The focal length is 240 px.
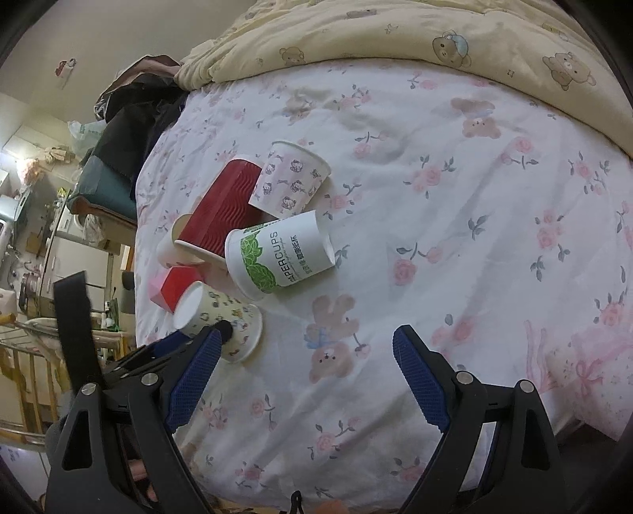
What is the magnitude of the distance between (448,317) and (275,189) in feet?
0.605

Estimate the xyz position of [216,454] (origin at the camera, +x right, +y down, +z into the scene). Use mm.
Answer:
(-110, 233, 214)

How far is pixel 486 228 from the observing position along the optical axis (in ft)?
0.507

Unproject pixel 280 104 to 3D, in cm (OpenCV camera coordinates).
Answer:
(-4.6, -27.4, 35.4)

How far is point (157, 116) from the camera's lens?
76.1 centimetres

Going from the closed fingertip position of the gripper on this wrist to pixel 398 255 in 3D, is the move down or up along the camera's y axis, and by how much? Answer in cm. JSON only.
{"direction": "up", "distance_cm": 4.4}

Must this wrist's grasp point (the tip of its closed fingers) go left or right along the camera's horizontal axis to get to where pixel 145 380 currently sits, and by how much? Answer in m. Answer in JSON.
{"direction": "left", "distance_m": 0.060}

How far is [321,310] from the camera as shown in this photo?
220mm

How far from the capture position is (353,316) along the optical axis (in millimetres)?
203

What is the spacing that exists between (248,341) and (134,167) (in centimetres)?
70.4

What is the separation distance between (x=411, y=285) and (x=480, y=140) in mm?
159

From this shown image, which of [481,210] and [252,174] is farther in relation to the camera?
[252,174]

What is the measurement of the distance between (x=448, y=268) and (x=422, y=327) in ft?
0.165

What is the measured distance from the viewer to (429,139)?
0.199 m

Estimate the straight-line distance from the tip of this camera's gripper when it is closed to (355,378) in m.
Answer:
0.085

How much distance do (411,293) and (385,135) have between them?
0.171m

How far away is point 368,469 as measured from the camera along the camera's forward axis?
0.142 metres

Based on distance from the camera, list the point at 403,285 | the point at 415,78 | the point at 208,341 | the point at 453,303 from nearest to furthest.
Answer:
the point at 208,341 < the point at 453,303 < the point at 403,285 < the point at 415,78

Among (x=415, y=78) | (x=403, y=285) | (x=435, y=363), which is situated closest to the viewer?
(x=435, y=363)

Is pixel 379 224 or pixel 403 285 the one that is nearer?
pixel 403 285

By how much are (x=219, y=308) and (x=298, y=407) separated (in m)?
0.117

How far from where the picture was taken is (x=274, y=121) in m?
0.348

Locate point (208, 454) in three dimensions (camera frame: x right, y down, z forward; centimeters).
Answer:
(-12.4, 24.1, 21.9)

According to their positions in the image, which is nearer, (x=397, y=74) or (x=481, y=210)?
(x=481, y=210)

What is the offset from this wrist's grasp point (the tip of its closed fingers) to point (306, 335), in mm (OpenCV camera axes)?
(-2, 30, 90)

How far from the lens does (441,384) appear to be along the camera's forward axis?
67mm

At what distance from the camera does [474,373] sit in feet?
0.434
